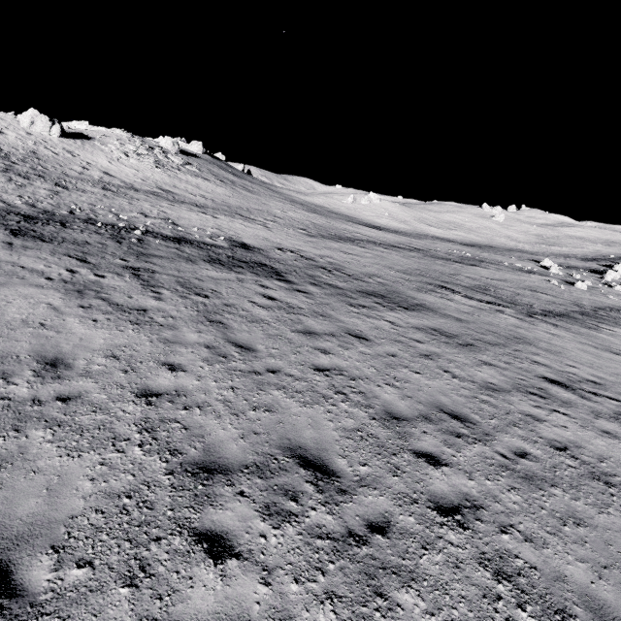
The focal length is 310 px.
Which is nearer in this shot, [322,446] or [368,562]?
[368,562]

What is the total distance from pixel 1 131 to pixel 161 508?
47372 millimetres

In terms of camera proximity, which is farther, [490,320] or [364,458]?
[490,320]

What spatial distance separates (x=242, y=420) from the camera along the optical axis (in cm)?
605

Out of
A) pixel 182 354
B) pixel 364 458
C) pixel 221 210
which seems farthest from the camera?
pixel 221 210

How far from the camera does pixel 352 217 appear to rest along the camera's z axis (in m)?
67.1

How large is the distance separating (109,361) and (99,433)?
218 cm

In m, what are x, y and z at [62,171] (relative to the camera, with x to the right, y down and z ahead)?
(-23.23, -13.05, 29.09)

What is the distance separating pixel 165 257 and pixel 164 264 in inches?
43.3

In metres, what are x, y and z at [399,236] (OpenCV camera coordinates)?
(13.52, -11.30, 47.28)

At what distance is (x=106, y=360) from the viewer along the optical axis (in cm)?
690

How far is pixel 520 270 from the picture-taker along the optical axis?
117 ft

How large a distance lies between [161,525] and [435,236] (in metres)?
69.2

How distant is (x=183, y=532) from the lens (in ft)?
13.2

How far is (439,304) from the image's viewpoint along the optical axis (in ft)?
54.1

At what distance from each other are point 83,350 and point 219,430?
394 cm

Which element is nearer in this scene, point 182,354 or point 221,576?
point 221,576

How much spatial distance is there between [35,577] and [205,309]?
25.0 ft

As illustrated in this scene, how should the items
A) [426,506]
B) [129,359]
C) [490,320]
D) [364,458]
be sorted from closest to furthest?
[426,506]
[364,458]
[129,359]
[490,320]

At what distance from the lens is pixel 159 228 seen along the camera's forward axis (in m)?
20.0

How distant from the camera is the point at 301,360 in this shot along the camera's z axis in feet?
28.0

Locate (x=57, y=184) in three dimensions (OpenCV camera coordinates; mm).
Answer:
(-20352, -10117, 25000)

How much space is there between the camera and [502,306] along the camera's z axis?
18734 mm
